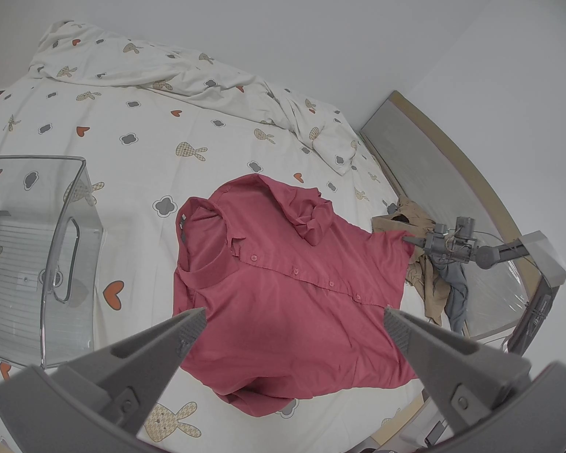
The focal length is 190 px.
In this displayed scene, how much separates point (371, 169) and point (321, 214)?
2.347 ft

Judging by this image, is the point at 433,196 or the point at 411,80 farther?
the point at 411,80

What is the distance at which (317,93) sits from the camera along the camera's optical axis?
0.984 metres

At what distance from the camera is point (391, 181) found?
3.388 ft

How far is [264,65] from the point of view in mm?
793

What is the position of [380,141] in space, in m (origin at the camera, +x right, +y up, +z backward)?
(0.656, 0.573, -1.121)

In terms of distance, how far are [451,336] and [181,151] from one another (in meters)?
0.543

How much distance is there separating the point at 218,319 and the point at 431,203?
1.042m

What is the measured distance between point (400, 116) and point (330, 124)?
650 mm

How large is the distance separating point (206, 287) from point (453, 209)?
102.7 centimetres

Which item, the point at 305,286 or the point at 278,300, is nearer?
the point at 278,300

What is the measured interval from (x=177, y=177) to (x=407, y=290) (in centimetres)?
73.8

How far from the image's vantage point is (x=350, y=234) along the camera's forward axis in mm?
535

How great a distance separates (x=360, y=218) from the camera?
62.7 centimetres

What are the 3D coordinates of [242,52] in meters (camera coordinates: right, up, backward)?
(-0.211, 0.856, -0.717)

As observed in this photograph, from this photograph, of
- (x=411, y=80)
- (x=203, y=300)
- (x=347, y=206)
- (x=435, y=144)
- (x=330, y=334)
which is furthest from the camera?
(x=411, y=80)

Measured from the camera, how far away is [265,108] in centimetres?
66.9

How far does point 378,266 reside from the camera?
50.5 cm

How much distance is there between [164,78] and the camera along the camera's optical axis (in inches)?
18.67

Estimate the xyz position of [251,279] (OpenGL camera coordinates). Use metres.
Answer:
(-0.058, -0.096, -0.338)

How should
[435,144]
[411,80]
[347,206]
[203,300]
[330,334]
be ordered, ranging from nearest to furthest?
[203,300], [330,334], [347,206], [435,144], [411,80]

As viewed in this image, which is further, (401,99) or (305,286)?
(401,99)

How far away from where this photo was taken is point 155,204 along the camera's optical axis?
32.7cm
